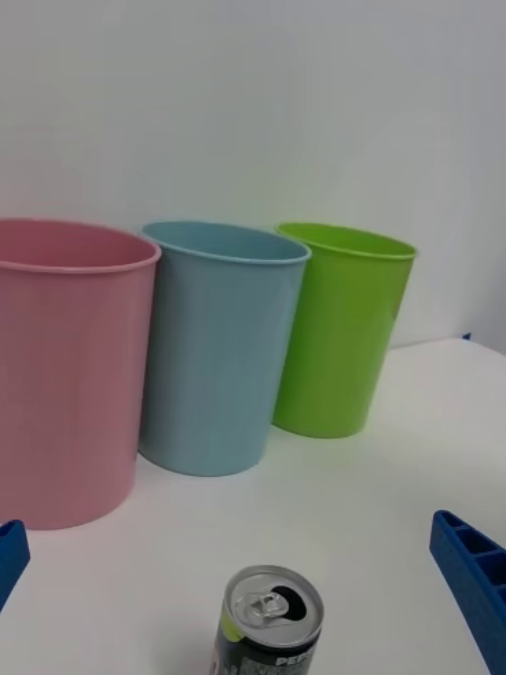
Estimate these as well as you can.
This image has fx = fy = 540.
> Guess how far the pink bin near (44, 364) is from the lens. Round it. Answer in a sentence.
The distance between the lens and the pink bin near (44, 364) is 37 cm.
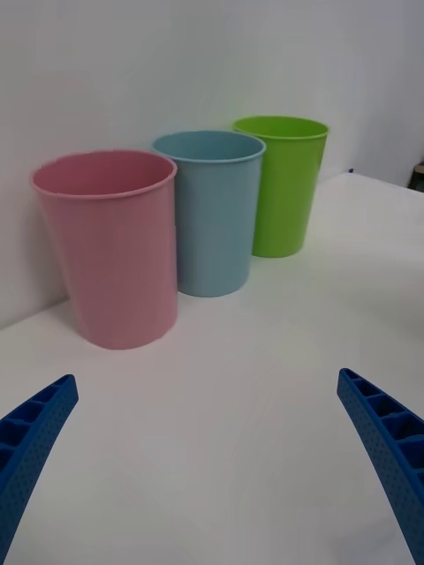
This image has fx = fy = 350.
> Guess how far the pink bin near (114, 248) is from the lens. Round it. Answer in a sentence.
The distance between the lens and the pink bin near (114, 248) is 38 cm.
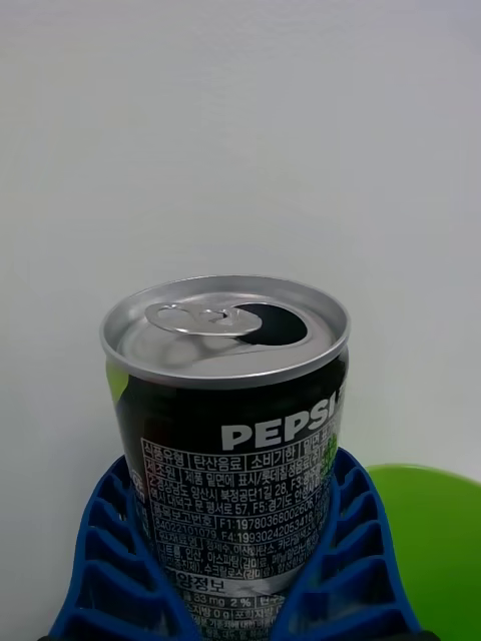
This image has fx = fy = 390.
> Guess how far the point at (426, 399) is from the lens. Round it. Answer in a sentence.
The distance between the lens and the point at (426, 399) is 37 cm.
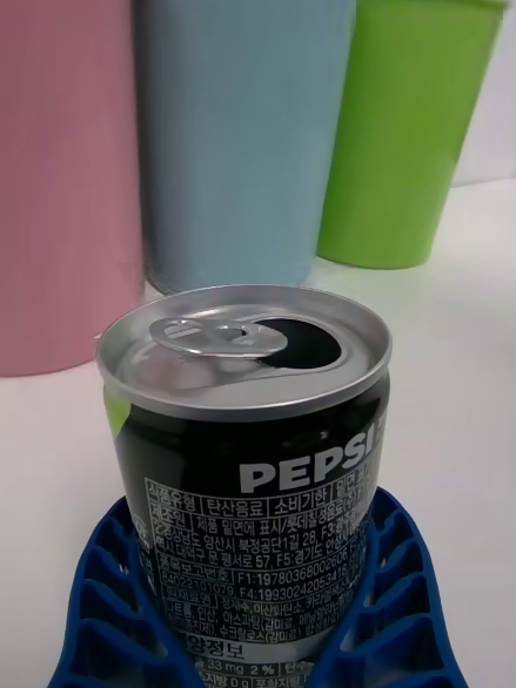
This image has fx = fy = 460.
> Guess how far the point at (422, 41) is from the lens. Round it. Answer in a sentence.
The distance between the lens and the point at (422, 41) is 34 cm.
